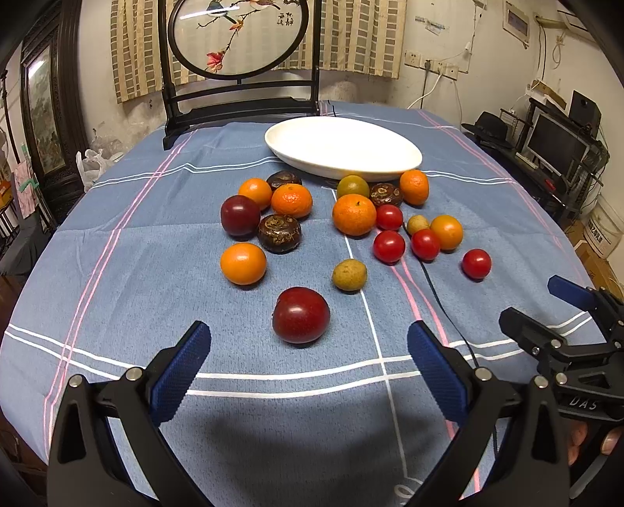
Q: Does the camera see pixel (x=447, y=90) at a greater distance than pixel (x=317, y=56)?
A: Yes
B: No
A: A: Yes
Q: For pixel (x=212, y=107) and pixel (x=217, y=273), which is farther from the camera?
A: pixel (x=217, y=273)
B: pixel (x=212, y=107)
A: B: pixel (x=212, y=107)
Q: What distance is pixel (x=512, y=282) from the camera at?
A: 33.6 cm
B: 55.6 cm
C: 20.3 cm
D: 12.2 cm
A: C: 20.3 cm
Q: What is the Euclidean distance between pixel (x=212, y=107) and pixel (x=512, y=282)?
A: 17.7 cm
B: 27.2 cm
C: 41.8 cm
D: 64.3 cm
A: D: 64.3 cm
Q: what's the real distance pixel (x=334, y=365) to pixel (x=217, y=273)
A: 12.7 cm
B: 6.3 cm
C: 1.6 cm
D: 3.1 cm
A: A: 12.7 cm
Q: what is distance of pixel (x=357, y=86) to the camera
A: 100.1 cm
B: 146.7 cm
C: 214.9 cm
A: A: 100.1 cm
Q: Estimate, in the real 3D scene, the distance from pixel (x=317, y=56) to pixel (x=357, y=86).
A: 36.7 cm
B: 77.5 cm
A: B: 77.5 cm
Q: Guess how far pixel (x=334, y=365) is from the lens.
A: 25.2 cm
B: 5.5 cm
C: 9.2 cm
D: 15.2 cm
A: D: 15.2 cm
